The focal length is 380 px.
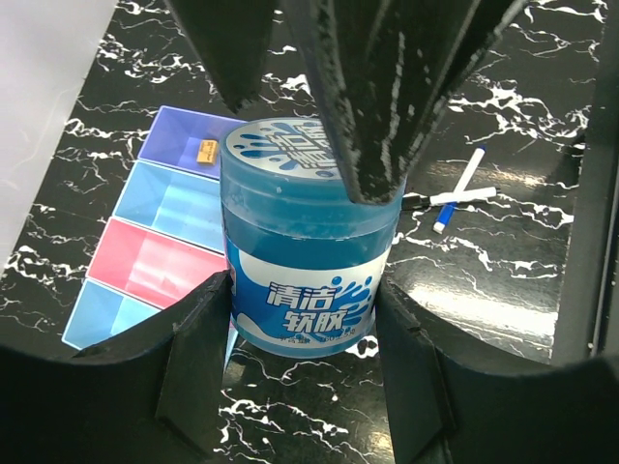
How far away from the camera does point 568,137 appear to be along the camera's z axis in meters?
0.42

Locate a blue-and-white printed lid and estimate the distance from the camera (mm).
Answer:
(308,222), 108 mm

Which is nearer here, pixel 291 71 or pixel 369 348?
pixel 369 348

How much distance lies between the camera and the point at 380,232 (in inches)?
4.67

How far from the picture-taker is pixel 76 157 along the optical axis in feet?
1.84

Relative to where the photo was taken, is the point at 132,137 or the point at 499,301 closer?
the point at 499,301

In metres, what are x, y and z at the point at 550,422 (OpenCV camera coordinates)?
(0.029, 0.023, 0.045)

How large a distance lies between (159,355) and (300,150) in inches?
2.95

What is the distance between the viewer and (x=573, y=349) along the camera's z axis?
1.212 feet

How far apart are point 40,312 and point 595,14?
2.625ft

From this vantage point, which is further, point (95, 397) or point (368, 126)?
point (368, 126)

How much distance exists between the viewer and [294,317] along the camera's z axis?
0.415 feet

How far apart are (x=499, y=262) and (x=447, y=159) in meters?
0.13

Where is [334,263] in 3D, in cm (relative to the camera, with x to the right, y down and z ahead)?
(0.7, 0.9, 11.6)

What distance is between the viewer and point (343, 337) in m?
0.14

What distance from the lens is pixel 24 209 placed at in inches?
21.66

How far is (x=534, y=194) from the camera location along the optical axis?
1.347 feet

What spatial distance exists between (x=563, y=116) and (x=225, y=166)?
0.45m
